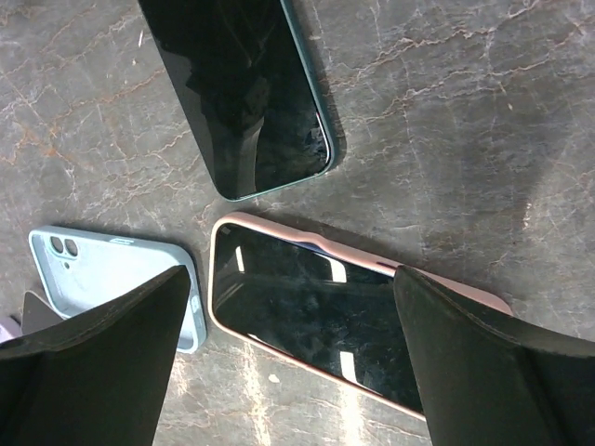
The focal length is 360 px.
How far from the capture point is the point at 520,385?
0.220 feet

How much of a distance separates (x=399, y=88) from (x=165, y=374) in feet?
0.456

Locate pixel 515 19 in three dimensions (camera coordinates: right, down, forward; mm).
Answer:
(77, -71, 125)

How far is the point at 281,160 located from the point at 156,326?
0.092 metres

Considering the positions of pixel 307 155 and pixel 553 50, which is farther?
pixel 307 155

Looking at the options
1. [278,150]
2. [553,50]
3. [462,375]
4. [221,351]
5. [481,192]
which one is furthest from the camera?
[221,351]

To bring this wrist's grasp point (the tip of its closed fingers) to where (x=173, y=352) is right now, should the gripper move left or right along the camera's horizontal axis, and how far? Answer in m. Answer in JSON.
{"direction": "left", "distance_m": 0.042}

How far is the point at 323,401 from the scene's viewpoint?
219 mm

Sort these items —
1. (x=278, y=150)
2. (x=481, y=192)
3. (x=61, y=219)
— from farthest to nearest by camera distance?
(x=61, y=219)
(x=278, y=150)
(x=481, y=192)

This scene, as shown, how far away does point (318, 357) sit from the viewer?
0.638ft

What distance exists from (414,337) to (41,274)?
291 mm

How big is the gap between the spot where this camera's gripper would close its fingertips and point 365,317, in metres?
0.050

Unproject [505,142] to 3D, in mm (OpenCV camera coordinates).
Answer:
(80, -31, 138)

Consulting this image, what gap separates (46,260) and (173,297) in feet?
0.732

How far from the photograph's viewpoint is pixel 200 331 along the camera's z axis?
23.4 centimetres

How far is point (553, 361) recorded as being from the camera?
59 mm

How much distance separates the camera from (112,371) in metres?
0.087

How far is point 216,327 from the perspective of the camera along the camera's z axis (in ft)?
0.778

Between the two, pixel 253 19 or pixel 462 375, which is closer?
pixel 462 375

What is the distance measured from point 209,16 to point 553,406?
18.5 centimetres

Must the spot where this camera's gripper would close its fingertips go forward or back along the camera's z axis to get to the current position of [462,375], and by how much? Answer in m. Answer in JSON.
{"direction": "back", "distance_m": 0.059}

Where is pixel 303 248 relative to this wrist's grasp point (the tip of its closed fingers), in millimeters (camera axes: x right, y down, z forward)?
(6, -9, 27)

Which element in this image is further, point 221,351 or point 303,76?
point 221,351

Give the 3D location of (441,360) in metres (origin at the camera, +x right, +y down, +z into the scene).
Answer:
(0.042, 0.039, 0.103)

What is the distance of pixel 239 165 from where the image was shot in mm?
181

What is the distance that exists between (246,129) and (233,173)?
0.024 meters

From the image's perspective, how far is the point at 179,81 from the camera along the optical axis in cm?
18.1
